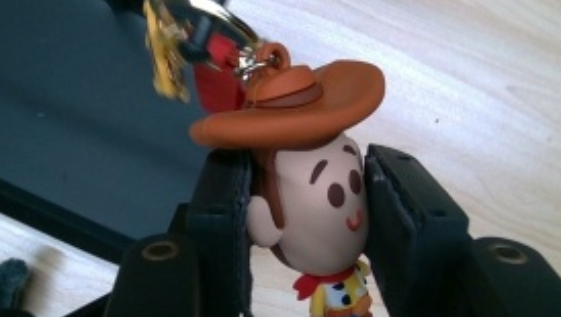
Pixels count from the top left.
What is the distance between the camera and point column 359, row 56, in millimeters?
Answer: 292 mm.
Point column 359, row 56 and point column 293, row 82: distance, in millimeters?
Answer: 218 mm.
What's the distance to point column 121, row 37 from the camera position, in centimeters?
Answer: 28.3 cm.
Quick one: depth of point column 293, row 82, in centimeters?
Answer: 8.5 cm.
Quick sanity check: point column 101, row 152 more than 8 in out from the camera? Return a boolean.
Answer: True
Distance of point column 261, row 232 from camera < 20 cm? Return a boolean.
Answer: True
